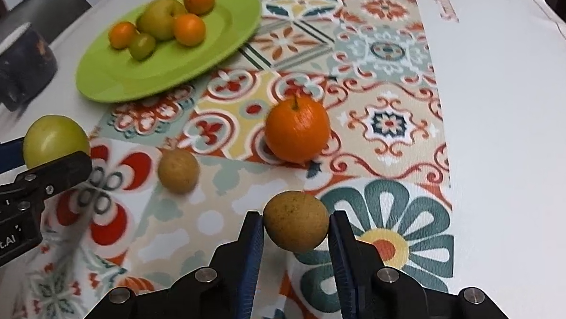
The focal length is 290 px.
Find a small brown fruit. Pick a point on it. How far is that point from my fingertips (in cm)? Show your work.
Where the fingertips would meet: at (298, 221), depth ~ 12.9 cm
Small brown fruit: at (296, 220), depth ~ 11.2 cm
Forward = object depth - fingertip depth = 11.2 - 12.9 = -1.7 cm
Right of the fingertips ~ -0.1 cm
Down from the fingertips ~ -0.5 cm
Distance = sqrt(forward**2 + right**2 + down**2) = sqrt((-1.7)**2 + (-0.1)**2 + (-0.5)**2) = 1.8 cm
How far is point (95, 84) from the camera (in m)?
0.236
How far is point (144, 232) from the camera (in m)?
0.160
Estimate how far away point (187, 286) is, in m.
0.067
